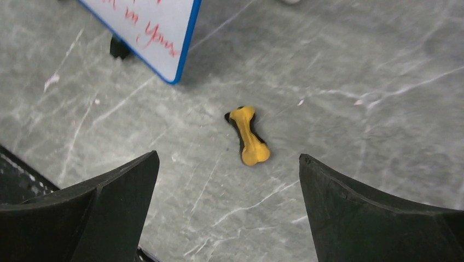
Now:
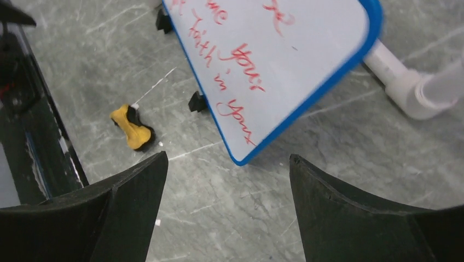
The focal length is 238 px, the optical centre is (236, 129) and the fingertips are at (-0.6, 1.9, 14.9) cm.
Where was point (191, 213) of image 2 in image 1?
[149, 147]
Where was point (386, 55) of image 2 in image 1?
out of view
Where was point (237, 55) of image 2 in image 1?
out of view
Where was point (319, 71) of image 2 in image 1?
out of view
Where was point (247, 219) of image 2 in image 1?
[199, 129]
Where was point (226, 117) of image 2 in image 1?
[148, 46]
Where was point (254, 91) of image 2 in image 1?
[161, 1]
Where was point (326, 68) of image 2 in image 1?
out of view
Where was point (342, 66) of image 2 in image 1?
out of view
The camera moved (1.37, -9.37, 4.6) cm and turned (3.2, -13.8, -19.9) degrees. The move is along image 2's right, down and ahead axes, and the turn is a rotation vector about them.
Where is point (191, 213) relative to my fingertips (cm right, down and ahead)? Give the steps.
Same point in image 1: (149, 147)
Lens distortion: small
Without the rotation = (149, 147) rotated by (-3.2, 13.8, 19.9) degrees = (206, 139)
Shift in y = 139 − 213 = -74 px
Pixels from centre = 139 − 129 = 10 px
Depth = (focal length × move down − pixels from centre × move ahead) ÷ shift = (238 × (-9.37) − 10 × 4.6) ÷ (-74) = (-2230.06 − 46) ÷ (-74) = -2276.06 ÷ (-74) = 30.8 cm
Right of the camera = (x − centre x) × depth ÷ focal length = (191 − 236) × 30.8 ÷ 238 = -5.8 cm
Down from the camera = (y − centre y) × depth ÷ focal length = (213 − 129) × 30.8 ÷ 238 = 10.9 cm
From the fingertips = (right, down, depth) − fingertips = (-5.8, 10.9, 30.8) − (-0.6, 1.9, 14.9) = (-5.2, 9.0, 15.9) cm
Between the fingers? no
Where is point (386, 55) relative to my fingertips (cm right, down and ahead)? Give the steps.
Same point in image 1: out of view, so can't triangulate
Depth ≈ 25.1 cm
Right of the camera ≈ 16.0 cm
Down from the camera ≈ -7.9 cm
From the fingertips = (right, down, depth) − fingertips = (16.0, -7.9, 25.1) − (-0.6, 1.9, 14.9) = (16.6, -9.8, 10.2) cm
Between the fingers? no
